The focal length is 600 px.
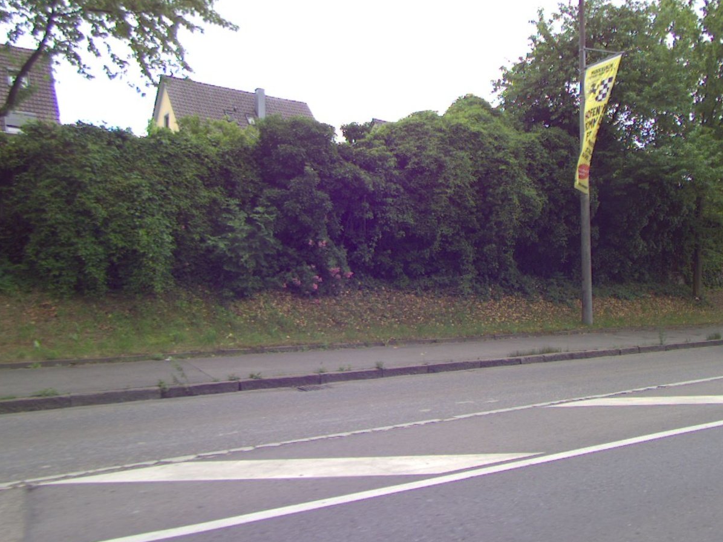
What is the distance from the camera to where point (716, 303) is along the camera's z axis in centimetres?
2412

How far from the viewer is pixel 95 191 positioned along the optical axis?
1227 cm

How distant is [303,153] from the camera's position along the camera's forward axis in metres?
14.3

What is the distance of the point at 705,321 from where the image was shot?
775 inches

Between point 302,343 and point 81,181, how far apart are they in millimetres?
5508

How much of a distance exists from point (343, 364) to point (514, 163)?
9.31 meters

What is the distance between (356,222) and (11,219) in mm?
7998

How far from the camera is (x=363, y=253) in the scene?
15.4 metres

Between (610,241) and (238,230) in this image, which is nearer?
(238,230)

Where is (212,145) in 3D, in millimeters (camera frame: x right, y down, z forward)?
(-3454, -2806, 13818)

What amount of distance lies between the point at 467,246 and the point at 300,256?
193 inches

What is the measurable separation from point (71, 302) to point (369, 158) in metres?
7.50

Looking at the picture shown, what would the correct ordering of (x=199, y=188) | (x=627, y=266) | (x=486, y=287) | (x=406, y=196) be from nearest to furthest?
1. (x=199, y=188)
2. (x=406, y=196)
3. (x=486, y=287)
4. (x=627, y=266)

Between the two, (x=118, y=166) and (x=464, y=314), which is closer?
(x=118, y=166)

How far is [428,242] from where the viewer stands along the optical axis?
16536mm

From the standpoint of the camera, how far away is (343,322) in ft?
45.3

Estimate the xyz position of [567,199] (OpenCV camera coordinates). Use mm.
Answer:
(6288, -2118, 18213)

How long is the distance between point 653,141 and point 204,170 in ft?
49.0

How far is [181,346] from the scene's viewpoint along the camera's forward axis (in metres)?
11.0

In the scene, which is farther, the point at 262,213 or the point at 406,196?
the point at 406,196

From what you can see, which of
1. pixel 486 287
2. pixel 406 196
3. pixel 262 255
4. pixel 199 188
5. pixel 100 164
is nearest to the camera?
pixel 100 164

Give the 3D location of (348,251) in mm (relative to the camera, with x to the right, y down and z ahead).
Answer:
(-353, -498, 15760)

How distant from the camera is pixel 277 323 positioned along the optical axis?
13056 millimetres
